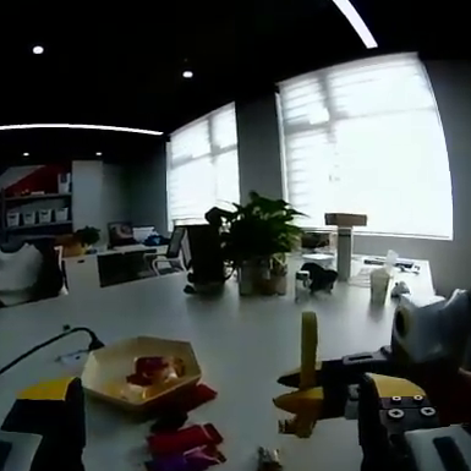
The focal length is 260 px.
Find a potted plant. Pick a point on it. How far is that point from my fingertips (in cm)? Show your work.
Where the fingertips would meet: at (218, 365), depth: about 12.4 cm
Potted plant: at (259, 233), depth: about 88.3 cm
Ahead = object depth - fingertip depth = 88.3 - 12.4 = 75.9 cm
Right of the fingertips: about 13.1 cm
Down from the fingertips: about -16.6 cm
Straight-line distance = sqrt(ahead^2 + right^2 + down^2) = sqrt(75.9^2 + 13.1^2 + (-16.6)^2) = 78.8 cm
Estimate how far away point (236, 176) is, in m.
3.081
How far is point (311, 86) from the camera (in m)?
2.097
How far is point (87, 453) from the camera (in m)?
0.214
